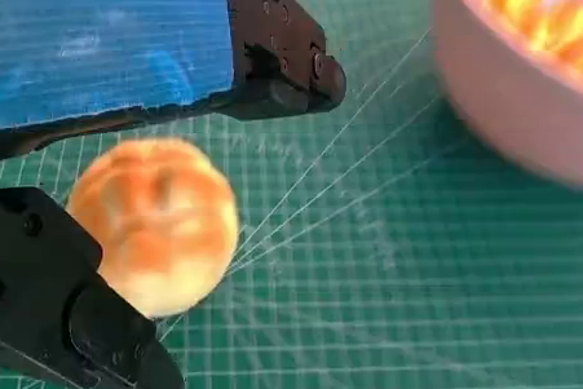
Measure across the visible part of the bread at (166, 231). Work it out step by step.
Real size: about 7.4 cm
Opposite edges: (112, 150), (208, 294)
Apparent size = sqrt((208 - 112)^2 + (294 - 150)^2) = 173 px
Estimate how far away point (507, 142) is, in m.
0.227
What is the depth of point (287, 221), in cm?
25.0
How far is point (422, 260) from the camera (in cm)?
24.1
